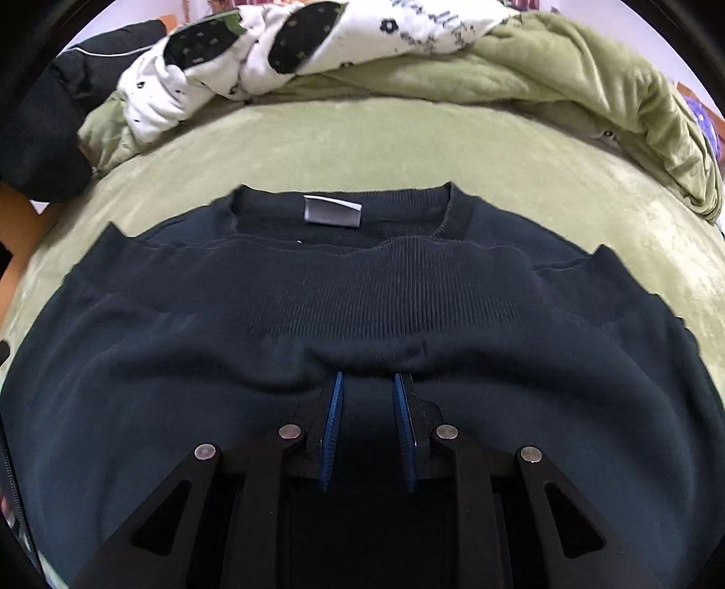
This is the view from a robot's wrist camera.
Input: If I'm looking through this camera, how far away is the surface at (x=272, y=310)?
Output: 13.1 cm
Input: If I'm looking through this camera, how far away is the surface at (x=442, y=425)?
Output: 8.0 cm
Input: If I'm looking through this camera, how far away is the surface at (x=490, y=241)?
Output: 15.7 cm
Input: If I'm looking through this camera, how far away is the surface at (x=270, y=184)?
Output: 21.6 cm
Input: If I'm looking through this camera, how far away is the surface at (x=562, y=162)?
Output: 24.4 cm
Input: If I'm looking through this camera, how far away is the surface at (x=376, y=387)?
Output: 11.4 cm
